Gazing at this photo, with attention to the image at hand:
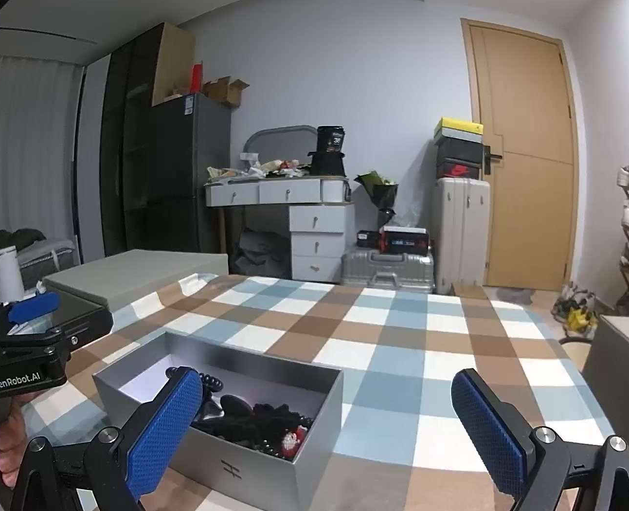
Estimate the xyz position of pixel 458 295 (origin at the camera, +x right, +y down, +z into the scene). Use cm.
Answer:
(69.4, 18.4, 132.3)

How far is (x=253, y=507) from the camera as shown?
0.463 feet

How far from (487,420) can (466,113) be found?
2279 millimetres

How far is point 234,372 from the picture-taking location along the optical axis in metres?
0.241

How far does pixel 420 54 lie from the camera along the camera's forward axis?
178.6cm

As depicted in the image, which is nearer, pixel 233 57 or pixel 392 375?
pixel 392 375

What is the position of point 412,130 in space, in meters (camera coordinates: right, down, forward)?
(0.685, -0.907, 1.931)

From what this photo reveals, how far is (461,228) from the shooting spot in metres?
1.496

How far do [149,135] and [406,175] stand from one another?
6.498 feet

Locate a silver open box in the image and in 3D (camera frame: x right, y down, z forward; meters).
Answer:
(242, 471), at (-0.042, 0.120, 0.133)

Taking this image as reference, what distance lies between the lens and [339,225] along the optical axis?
5.735 feet

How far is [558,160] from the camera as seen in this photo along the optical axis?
1.620 m

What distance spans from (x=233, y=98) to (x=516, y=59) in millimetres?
2286

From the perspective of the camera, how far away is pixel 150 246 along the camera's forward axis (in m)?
2.189

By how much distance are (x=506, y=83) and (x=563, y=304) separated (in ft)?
5.316

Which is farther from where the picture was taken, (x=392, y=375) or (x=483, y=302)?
(x=483, y=302)

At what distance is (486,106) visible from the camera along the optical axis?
1732 mm

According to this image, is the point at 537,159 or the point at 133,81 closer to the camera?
the point at 537,159
